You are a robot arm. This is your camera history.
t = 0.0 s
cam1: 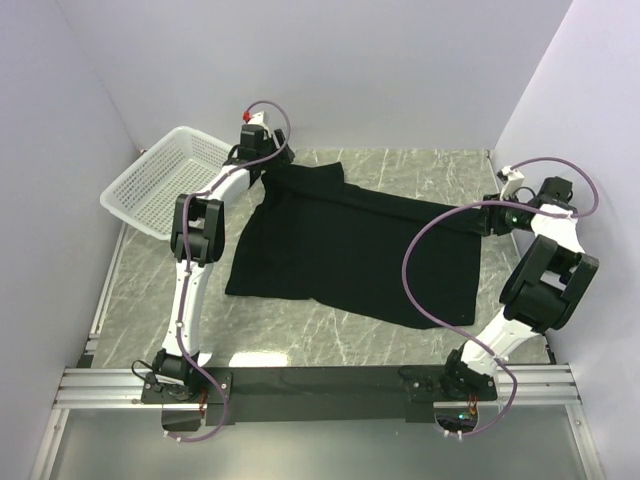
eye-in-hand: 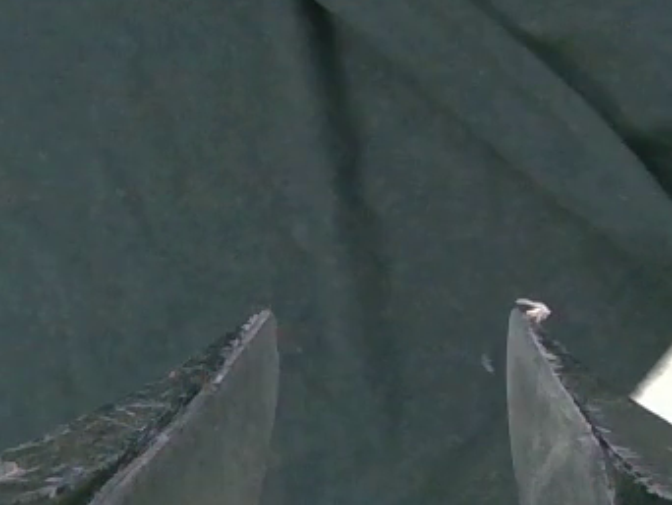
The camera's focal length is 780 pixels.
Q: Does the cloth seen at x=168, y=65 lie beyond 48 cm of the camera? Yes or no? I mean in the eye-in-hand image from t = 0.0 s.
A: No.
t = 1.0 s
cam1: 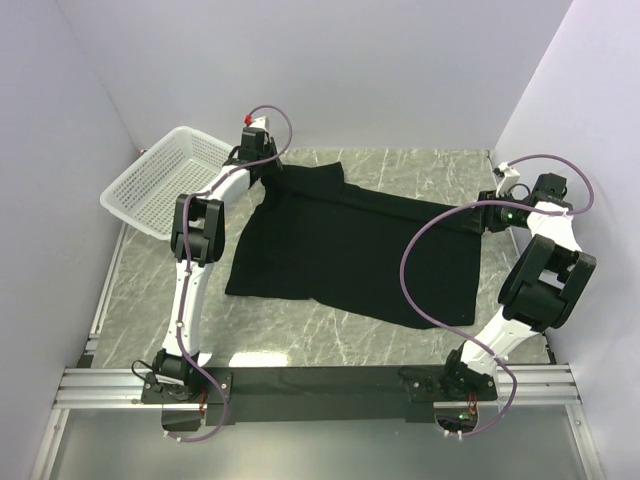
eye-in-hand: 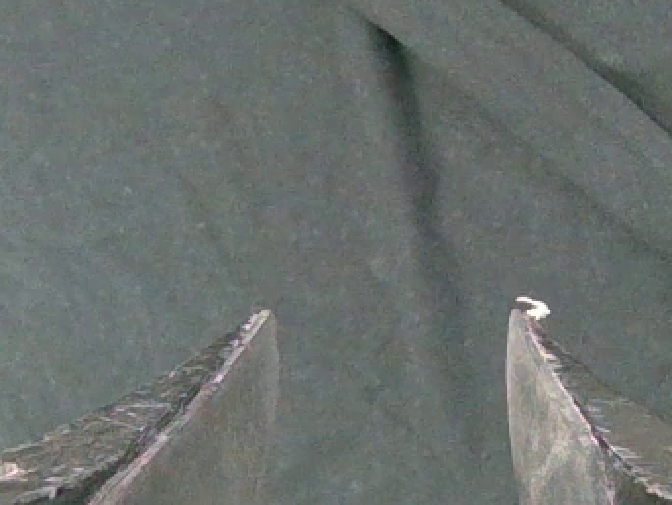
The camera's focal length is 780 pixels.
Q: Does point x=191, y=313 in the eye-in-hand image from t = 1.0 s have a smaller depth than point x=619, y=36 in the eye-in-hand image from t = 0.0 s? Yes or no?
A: No.
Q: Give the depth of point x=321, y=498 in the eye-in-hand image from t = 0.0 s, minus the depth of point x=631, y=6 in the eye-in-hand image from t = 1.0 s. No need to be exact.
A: 4 cm.
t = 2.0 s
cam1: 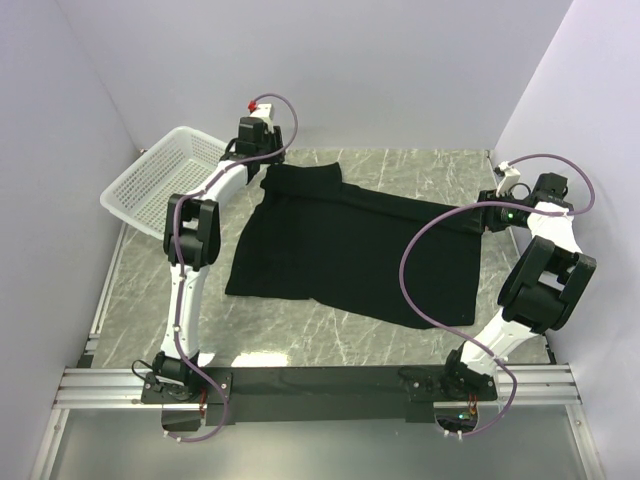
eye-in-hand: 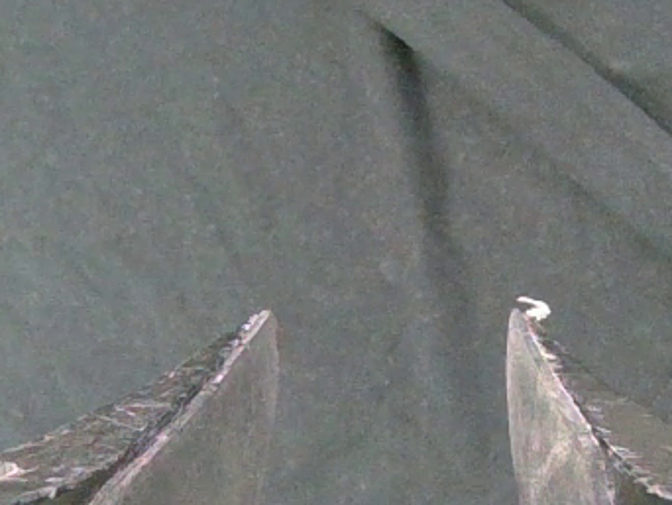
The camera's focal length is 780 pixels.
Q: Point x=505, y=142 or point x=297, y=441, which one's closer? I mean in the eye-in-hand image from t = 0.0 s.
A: Point x=505, y=142.
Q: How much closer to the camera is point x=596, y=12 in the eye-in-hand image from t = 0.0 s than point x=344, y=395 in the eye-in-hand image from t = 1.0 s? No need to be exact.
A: 5 cm.
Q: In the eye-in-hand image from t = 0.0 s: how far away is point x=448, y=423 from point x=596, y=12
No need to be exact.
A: 13 cm.
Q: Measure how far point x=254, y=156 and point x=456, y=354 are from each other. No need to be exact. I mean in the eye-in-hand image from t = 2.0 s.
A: 10 cm.
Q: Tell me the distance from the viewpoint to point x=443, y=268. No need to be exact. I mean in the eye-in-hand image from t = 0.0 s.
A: 24 cm.
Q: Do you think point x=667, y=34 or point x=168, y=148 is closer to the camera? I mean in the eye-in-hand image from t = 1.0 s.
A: Point x=667, y=34.
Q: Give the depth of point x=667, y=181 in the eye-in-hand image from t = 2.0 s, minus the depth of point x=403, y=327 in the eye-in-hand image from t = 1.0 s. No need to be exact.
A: -5 cm.
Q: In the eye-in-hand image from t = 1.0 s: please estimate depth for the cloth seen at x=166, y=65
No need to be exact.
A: 30 cm.
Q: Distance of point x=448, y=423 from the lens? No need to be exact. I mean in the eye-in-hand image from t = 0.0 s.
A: 25 cm.
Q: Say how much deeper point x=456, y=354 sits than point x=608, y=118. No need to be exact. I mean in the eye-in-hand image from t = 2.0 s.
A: 4 cm.
